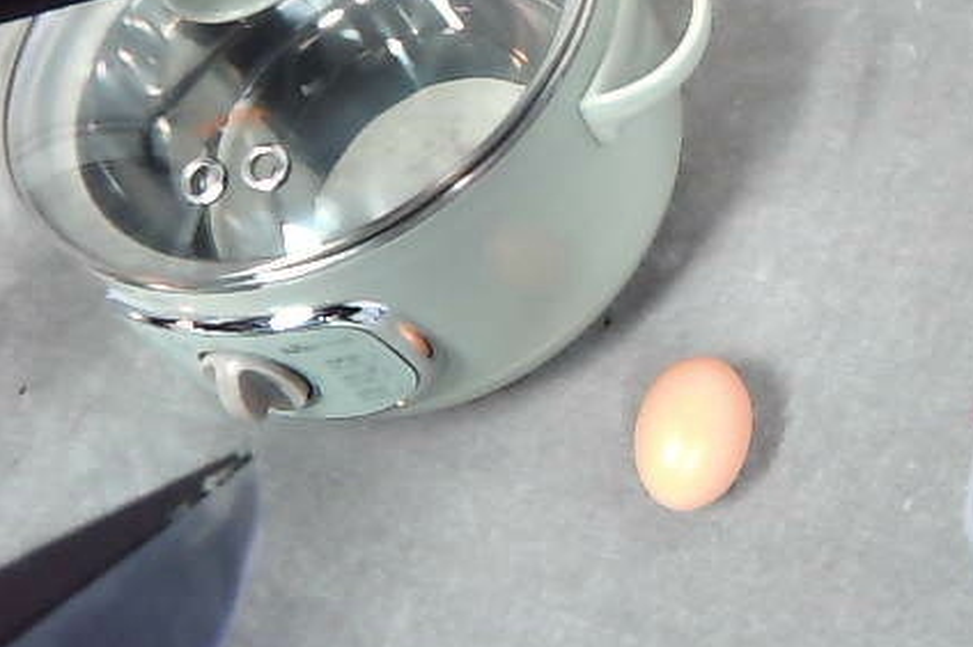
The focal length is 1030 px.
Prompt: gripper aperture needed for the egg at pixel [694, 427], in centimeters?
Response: 4.3 cm

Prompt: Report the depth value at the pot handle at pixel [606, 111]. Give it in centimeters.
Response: 34.8 cm

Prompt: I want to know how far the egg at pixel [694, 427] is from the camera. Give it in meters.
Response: 0.373 m

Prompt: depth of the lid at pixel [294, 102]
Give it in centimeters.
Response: 47.1 cm

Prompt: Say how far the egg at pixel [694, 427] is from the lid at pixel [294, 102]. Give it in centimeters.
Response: 24.3 cm

